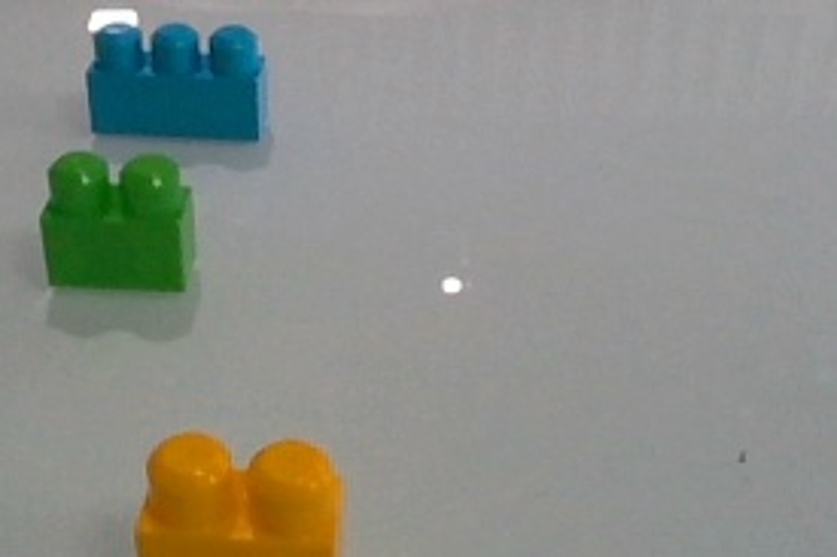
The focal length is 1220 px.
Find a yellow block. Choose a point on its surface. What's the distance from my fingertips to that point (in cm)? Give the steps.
Where the fingertips would meet: pixel (392, 420), depth ≈ 10.2 cm
Yellow block: pixel (241, 528), depth ≈ 37.7 cm
Ahead = object depth − fingertip depth = 37.7 − 10.2 = 27.5 cm
Right of the fingertips ≈ -2.3 cm
Down from the fingertips ≈ 9.1 cm
Total distance = √(ahead² + right² + down²) = √(27.5² + (-2.3)² + 9.1²) = 29.1 cm
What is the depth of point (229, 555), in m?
0.379
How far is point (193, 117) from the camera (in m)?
0.671
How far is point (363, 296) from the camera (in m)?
0.553
